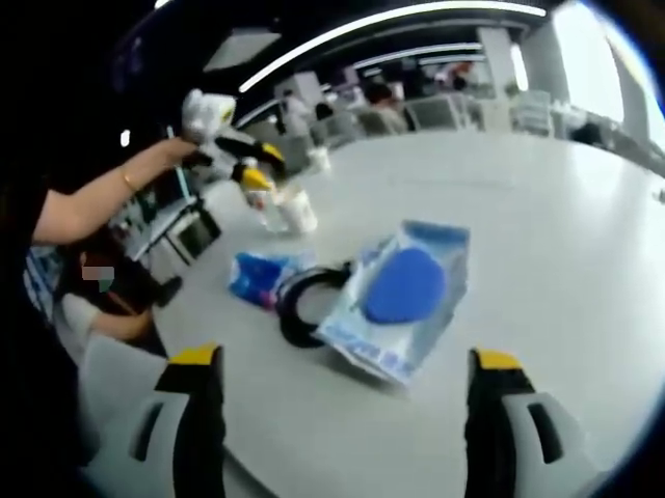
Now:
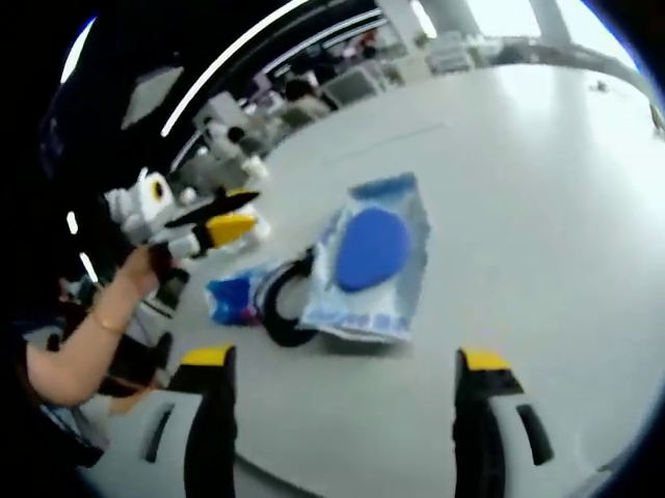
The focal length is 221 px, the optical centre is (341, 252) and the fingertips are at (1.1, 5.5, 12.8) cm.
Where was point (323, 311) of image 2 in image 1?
[341, 329]
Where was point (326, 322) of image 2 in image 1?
[341, 341]
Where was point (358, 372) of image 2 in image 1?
[360, 400]
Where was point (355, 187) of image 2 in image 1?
[410, 221]
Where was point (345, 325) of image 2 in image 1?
[358, 351]
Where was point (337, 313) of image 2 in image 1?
[353, 337]
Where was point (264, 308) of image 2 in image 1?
[285, 301]
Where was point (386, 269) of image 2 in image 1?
[411, 313]
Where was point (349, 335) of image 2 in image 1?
[357, 362]
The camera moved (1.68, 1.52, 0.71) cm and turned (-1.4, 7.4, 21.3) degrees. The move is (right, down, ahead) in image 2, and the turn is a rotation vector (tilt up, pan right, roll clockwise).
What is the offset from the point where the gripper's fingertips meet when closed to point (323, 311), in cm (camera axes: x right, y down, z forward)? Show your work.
Same point in image 1: (341, 329)
Lens distortion: too large to triangulate
Estimated depth: about 19.8 cm
Right of the camera: about -1.7 cm
Down from the camera: about 5.5 cm
From the fingertips = (right, down, depth) - fingertips = (-1.7, 5.5, 19.8) - (1.1, 5.5, 12.8) = (-2.8, 0.0, 7.0) cm
Between the fingers? no
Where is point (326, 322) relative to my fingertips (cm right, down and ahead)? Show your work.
Same point in image 1: (341, 341)
Lens distortion: too large to triangulate
Estimated depth: about 18.2 cm
Right of the camera = (x - centre x) * depth / focal length = (326 - 341) * 18.2 / 221 = -1.2 cm
Down from the camera = (y - centre y) * depth / focal length = (322 - 252) * 18.2 / 221 = 5.8 cm
From the fingertips = (right, down, depth) - fingertips = (-1.2, 5.8, 18.2) - (1.1, 5.5, 12.8) = (-2.3, 0.3, 5.4) cm
Between the fingers? no
